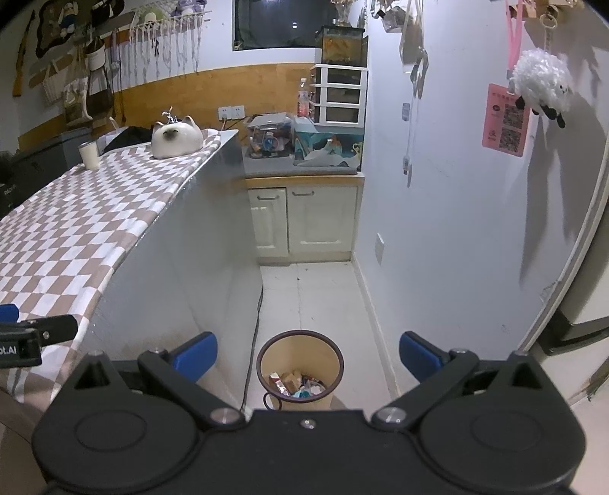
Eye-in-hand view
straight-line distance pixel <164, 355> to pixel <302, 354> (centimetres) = 87.4
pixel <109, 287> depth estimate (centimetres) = 27.7
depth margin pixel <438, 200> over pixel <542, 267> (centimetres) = 32.5
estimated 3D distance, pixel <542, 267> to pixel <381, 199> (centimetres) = 80.3
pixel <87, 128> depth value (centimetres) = 137.9
